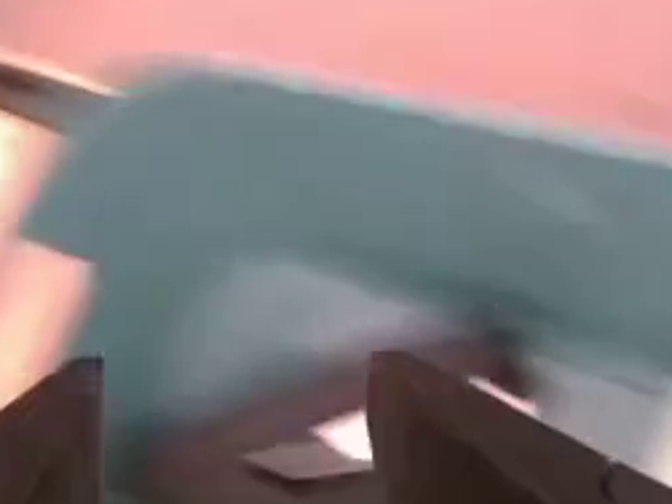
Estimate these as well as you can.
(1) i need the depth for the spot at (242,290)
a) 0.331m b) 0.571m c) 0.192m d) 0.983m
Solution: a
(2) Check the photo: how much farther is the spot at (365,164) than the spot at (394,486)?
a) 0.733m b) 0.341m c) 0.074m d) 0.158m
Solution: d
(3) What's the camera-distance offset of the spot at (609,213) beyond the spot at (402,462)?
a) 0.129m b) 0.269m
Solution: a
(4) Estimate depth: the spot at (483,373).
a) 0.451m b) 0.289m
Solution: b
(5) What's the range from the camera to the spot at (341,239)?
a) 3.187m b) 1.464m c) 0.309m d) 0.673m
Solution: c
